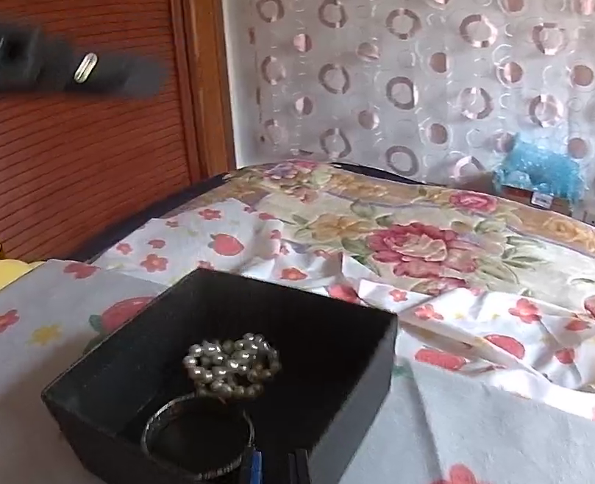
What is the distance between the camera and the surface at (x=441, y=181)?
1.98 meters
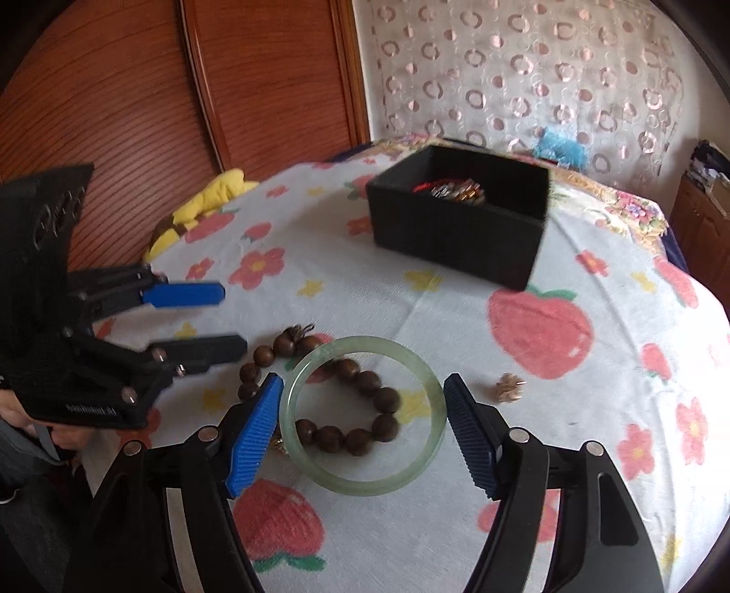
What is the distance between the camera and the surface at (x=314, y=543)?
0.09 meters
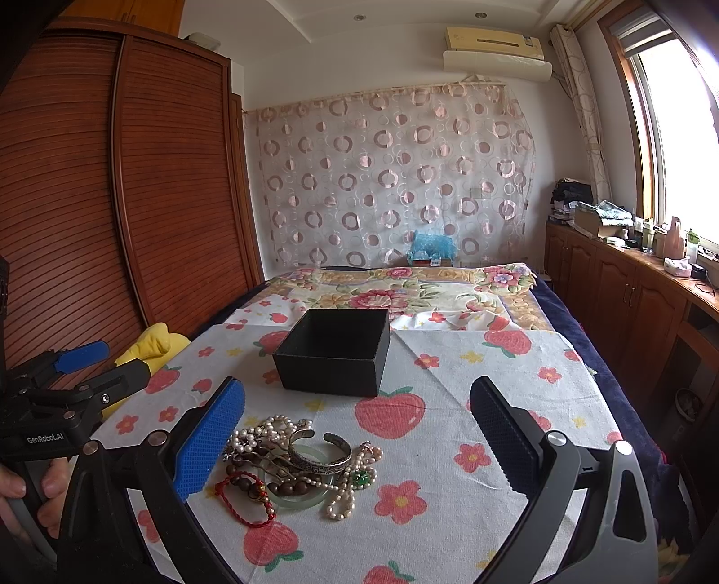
What is the distance between the camera and the surface at (x=460, y=89)?
1.52 meters
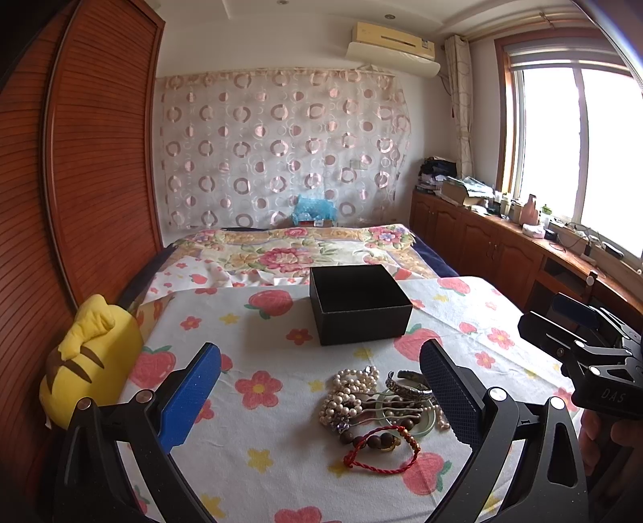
What is the distance between the camera and the surface at (x=438, y=322)?
0.37 meters
